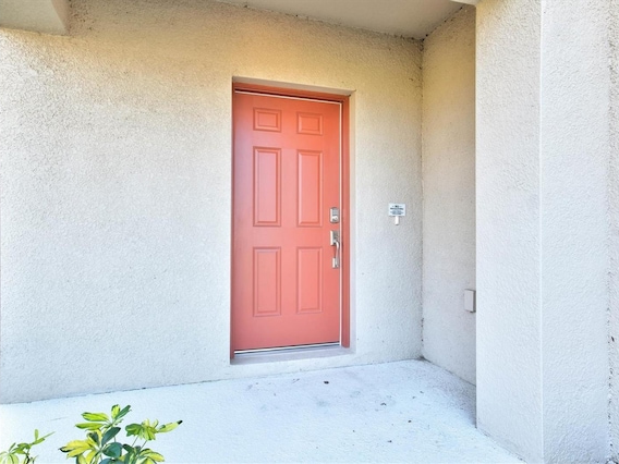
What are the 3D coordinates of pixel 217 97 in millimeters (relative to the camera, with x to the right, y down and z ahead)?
(-639, -932, 2664)

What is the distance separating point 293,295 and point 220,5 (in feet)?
7.04

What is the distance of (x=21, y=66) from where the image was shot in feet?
7.59

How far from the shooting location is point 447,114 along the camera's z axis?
2918mm

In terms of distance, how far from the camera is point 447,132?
2916mm

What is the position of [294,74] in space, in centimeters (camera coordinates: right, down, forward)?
(-11, -115, 283)

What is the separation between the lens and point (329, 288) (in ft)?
10.2

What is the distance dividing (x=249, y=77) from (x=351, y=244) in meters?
1.45

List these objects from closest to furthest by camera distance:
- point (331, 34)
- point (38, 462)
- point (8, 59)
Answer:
point (38, 462)
point (8, 59)
point (331, 34)

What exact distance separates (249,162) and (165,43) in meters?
0.96

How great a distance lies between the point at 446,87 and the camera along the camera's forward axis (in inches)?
115

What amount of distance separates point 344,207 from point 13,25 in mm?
2454

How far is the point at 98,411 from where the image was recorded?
2203 millimetres

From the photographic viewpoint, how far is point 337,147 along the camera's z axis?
3130 mm

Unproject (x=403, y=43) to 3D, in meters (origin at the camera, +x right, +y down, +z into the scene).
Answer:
(0.76, -1.52, 3.13)

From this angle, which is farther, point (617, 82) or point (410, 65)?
point (410, 65)

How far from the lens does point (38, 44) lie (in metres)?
2.35

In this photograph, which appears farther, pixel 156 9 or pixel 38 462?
pixel 156 9

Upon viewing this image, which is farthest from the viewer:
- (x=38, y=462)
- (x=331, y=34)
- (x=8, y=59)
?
(x=331, y=34)

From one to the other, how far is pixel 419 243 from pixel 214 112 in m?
1.88

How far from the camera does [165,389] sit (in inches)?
98.8

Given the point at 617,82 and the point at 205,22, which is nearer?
the point at 617,82

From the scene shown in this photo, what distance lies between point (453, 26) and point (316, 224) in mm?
1767
